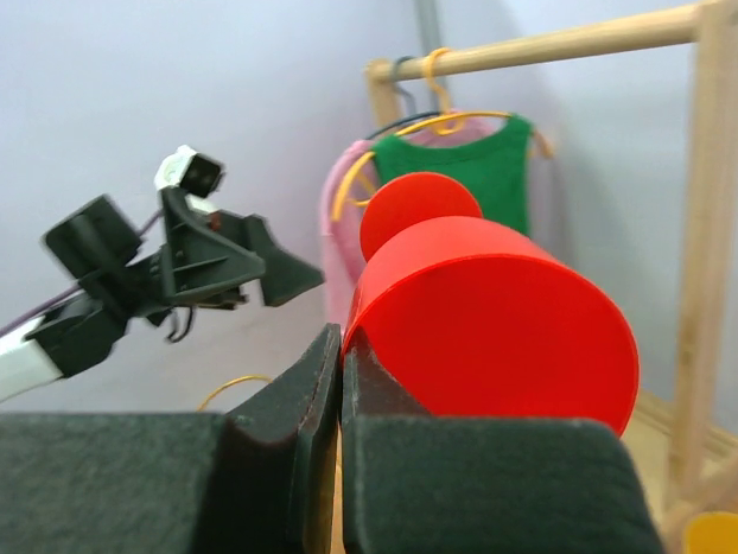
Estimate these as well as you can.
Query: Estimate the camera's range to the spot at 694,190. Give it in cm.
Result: Approximately 38.3 centimetres.
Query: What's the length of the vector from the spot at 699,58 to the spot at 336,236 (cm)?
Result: Approximately 45.4 centimetres.
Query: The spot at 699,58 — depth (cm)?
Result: Approximately 34.4 centimetres.
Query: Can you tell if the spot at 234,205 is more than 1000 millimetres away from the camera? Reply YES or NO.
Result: NO.
